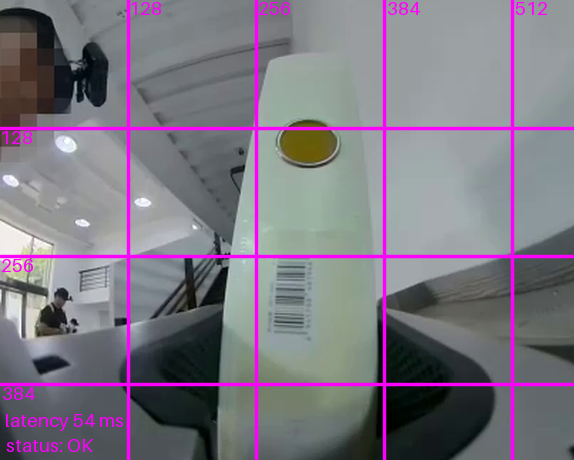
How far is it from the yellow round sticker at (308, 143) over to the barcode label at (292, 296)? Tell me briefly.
roughly 0.07 metres
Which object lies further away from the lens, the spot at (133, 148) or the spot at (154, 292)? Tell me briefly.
The spot at (154, 292), it's more distant.
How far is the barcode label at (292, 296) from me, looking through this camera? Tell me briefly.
It's about 0.08 metres away.
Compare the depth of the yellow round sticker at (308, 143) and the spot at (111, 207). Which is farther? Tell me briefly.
Probably the spot at (111, 207).
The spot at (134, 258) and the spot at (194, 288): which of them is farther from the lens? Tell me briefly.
I'd go with the spot at (194, 288).
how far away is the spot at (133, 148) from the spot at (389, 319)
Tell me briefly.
The distance is about 1.95 metres.
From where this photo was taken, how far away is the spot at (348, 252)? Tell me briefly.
Around 0.08 metres.
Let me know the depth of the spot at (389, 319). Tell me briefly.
That's 0.07 metres.
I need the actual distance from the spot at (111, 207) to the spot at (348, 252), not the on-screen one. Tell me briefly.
Around 9.21 metres, point to point.
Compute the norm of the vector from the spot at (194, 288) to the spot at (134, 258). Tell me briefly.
1.83 metres
